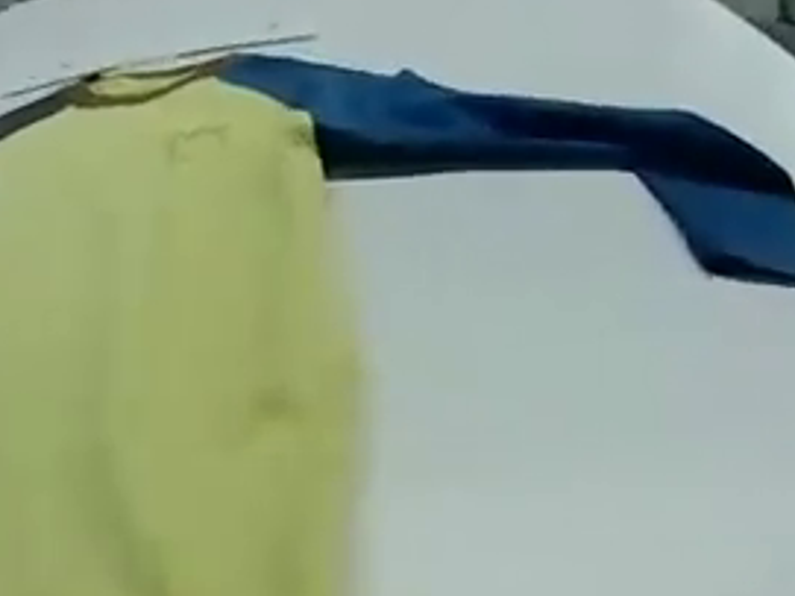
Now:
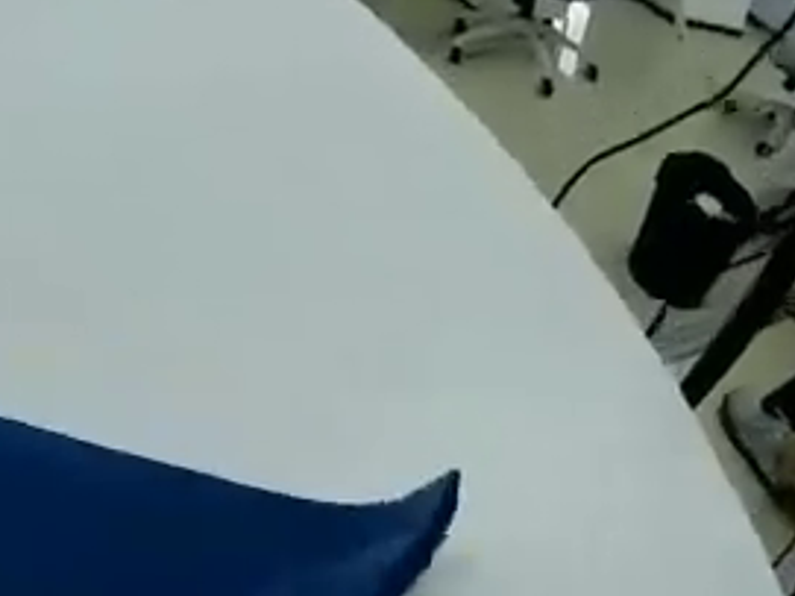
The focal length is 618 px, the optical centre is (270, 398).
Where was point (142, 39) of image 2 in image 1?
[623, 8]
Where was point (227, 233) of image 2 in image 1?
[758, 118]
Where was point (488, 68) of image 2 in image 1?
hidden
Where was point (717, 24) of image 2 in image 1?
out of view
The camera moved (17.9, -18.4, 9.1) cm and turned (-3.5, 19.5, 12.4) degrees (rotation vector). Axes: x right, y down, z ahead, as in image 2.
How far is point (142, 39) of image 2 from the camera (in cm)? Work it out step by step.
Match in image 1: (623, 8)
Lens distortion: too large to triangulate
Depth ≈ 37.8 cm
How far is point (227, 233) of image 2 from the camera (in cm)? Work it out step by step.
Match in image 1: (758, 118)
Lens distortion: too large to triangulate
Depth ≈ 25.3 cm
